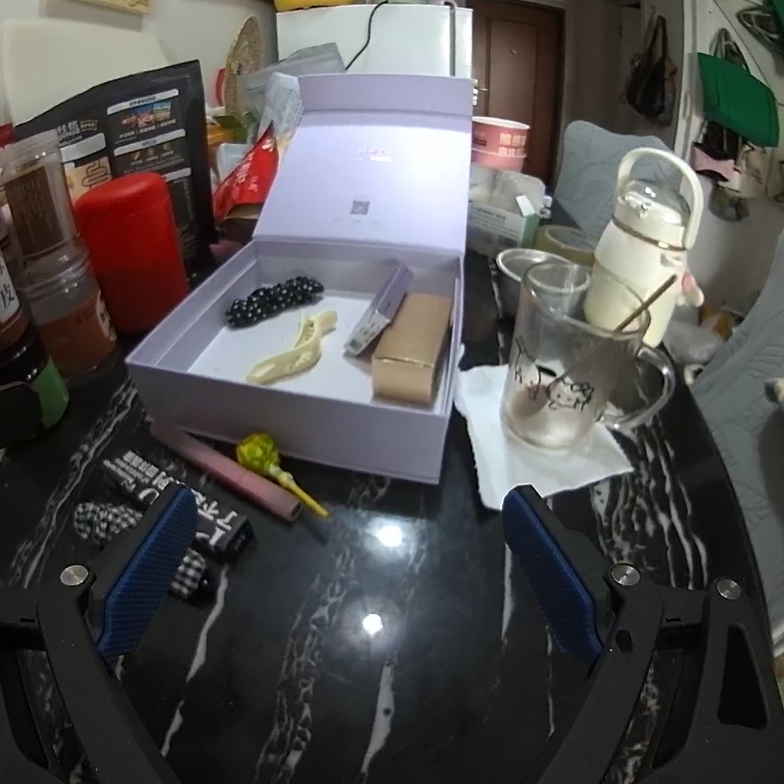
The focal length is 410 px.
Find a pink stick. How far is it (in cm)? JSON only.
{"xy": [231, 473], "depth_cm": 24.3}
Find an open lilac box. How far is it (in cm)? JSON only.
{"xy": [291, 429], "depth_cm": 25.0}
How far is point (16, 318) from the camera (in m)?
0.250
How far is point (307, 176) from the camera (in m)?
0.433
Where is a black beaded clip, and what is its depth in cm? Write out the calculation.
Pixel: (273, 300)
Opposite edges: (225, 317), (320, 283)
Size in the image = sqrt((320 - 225)^2 + (317 - 283)^2) = 101 px
Actual size ≈ 10.0 cm
Depth = focal length * actual size / size in the image = 410 * 10.0 / 101 = 40.6 cm
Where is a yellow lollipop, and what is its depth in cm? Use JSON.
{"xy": [262, 452], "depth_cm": 24.4}
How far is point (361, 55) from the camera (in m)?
0.813
